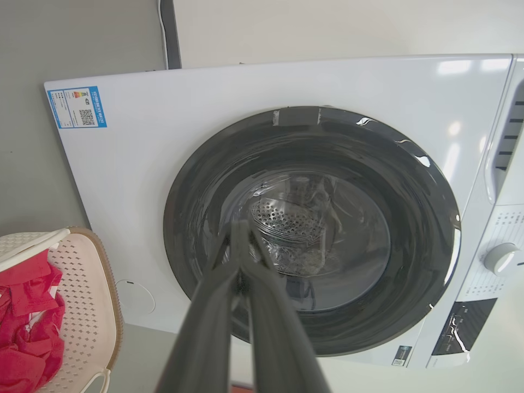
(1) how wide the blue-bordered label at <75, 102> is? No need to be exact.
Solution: 7 centimetres
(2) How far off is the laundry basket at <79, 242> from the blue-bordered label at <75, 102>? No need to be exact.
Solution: 24 centimetres
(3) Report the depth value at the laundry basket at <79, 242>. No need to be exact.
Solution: 44 centimetres
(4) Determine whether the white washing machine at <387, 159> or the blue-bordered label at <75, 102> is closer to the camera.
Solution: the white washing machine
